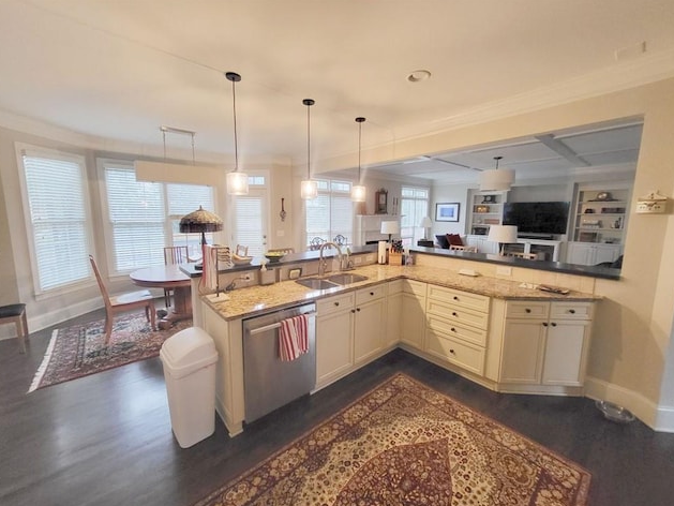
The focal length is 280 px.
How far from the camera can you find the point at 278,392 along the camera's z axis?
7.17 ft

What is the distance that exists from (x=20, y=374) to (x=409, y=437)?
3695mm

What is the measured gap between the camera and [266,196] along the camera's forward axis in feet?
18.7

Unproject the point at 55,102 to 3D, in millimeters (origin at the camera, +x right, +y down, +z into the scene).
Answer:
(-3044, -1623, 2955)

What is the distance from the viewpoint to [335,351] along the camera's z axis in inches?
102

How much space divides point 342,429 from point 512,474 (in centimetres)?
111

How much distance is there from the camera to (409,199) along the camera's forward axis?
27.8ft

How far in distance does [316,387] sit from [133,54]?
119 inches

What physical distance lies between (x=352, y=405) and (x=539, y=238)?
7.35 metres

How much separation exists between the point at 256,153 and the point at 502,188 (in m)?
4.46

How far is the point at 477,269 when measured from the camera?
3.20 m

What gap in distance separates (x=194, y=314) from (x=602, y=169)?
827 centimetres

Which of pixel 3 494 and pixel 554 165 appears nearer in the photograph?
pixel 3 494

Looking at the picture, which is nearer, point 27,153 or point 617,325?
point 617,325

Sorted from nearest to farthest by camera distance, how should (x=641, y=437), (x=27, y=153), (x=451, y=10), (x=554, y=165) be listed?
1. (x=451, y=10)
2. (x=641, y=437)
3. (x=27, y=153)
4. (x=554, y=165)

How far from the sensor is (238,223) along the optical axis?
226 inches

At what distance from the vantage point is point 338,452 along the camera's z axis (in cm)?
186

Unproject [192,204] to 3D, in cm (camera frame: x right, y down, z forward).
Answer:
(-280, -94, 530)

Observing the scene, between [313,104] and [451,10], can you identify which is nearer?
[451,10]

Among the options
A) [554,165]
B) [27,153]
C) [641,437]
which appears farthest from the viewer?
[554,165]

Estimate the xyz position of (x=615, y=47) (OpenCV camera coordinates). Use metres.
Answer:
(1.87, -1.38, 1.87)

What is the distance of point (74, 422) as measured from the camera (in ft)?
6.89

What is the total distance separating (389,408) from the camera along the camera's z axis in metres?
2.30
